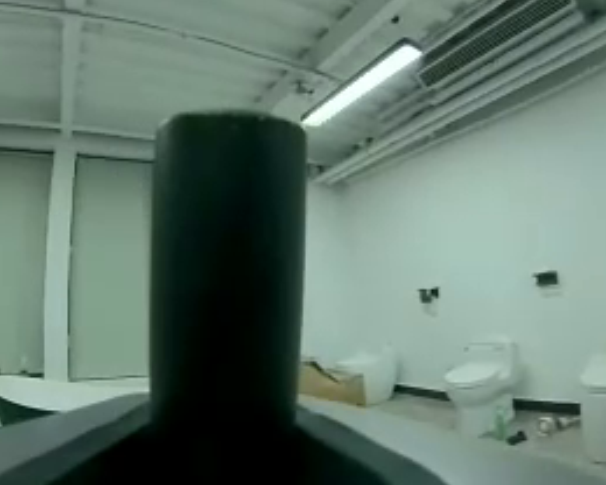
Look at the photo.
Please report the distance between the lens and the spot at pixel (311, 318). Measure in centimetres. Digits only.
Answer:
398
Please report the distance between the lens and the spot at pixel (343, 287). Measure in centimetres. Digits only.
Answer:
433
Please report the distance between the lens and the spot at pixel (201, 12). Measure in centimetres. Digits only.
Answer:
194
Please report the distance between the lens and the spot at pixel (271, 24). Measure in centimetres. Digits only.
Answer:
218
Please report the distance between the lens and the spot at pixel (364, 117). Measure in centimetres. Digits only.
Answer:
371
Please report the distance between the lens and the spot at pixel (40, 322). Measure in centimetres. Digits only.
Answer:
252
